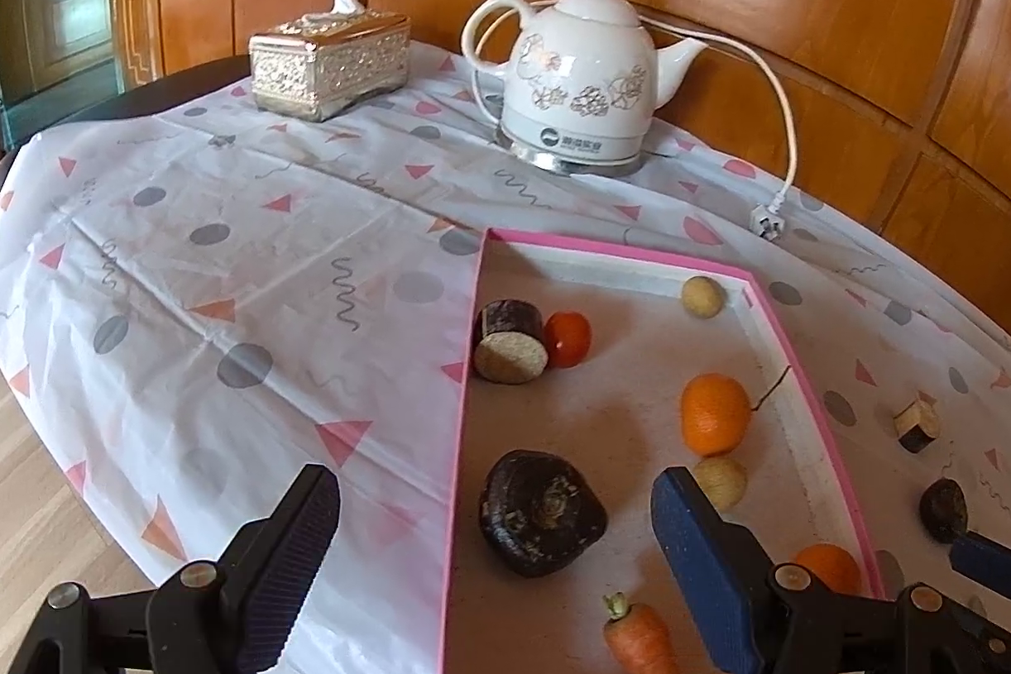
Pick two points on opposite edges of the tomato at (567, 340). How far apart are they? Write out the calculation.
True size ≈ 2.7 cm
Endpoints: (567, 312), (567, 366)
Size in the image = 366 - 312 = 54 px
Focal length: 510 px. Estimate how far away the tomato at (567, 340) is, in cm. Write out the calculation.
Distance from the camera = focal length × true size / size in the image = 510 × 2.7 / 54 = 25.5 cm
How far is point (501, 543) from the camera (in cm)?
16.9
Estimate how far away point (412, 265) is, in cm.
31.8
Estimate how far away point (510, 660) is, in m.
0.154
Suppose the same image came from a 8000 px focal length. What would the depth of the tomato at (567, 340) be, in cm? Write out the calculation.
Distance from the camera = focal length × true size / size in the image = 8000 × 2.7 / 54 = 400.0 cm
